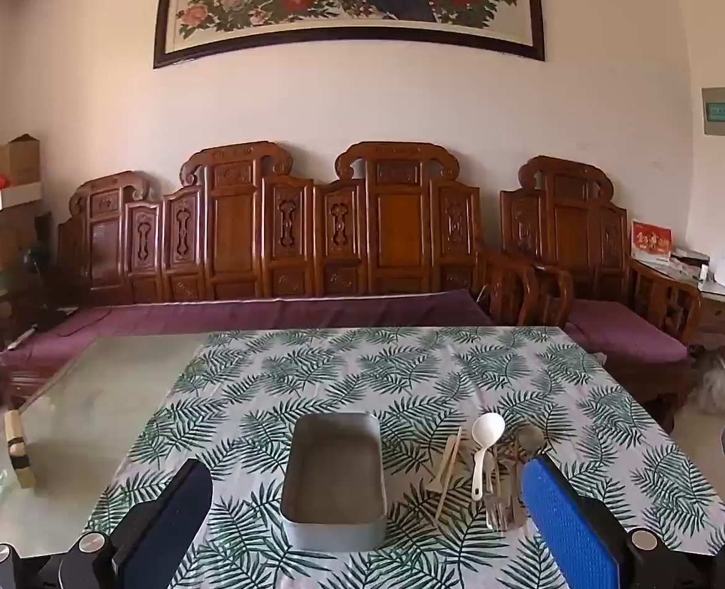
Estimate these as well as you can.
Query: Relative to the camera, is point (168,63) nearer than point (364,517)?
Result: no
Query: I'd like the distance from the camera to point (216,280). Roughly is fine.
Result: Looks like 1.6 m.
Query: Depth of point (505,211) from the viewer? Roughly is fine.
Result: Depth: 1.6 m.
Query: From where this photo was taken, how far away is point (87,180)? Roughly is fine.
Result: The depth is 1.5 m.
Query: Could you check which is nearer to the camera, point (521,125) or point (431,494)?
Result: I'd say point (431,494).
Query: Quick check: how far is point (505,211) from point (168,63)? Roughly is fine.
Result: roughly 1.7 m
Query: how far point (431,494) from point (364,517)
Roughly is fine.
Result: Roughly 0.1 m in a straight line.
